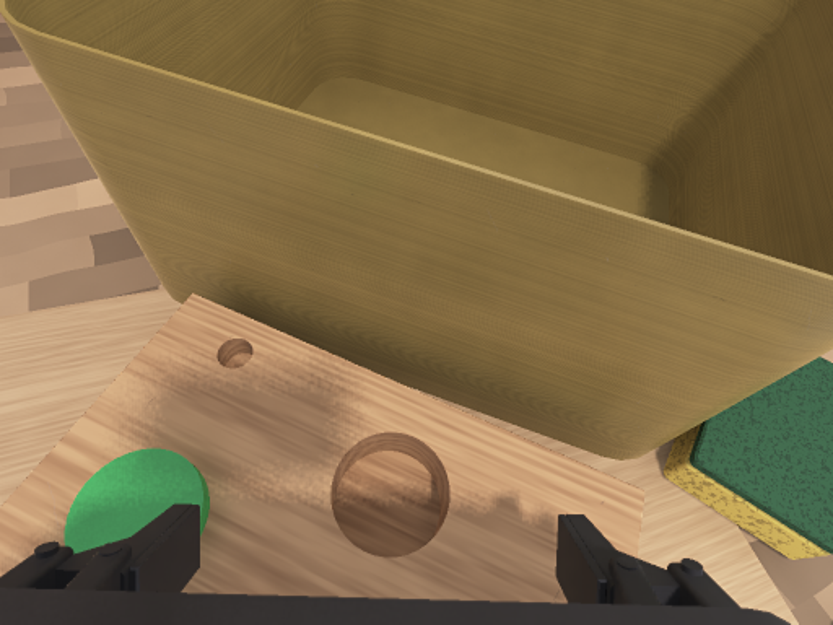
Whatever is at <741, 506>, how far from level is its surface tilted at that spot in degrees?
89
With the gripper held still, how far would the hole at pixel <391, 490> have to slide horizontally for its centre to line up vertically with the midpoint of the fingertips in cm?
2
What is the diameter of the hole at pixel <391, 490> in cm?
5
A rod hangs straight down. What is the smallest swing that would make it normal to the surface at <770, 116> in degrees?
90
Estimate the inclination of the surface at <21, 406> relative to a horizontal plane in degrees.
0
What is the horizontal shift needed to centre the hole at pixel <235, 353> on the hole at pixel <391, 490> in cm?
9
